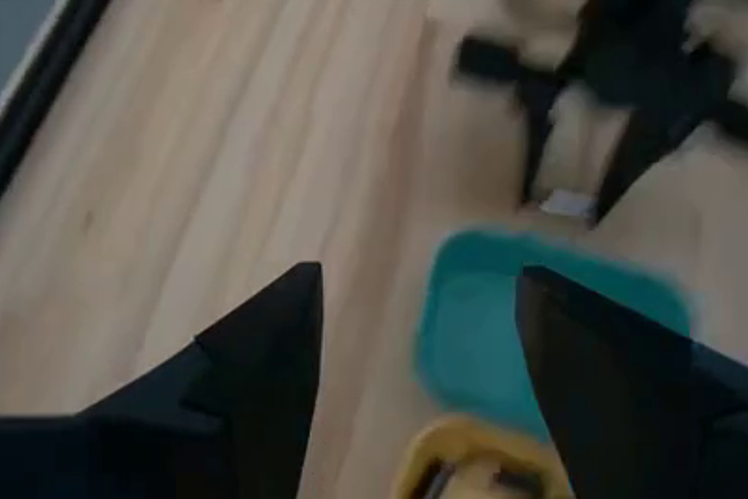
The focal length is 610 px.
Query: Please estimate the fingertips' distance from the teal tray at pixel (473, 373).
Result: Distance from the claw tips to the teal tray at pixel (473, 373) is estimated at 29.6 centimetres.
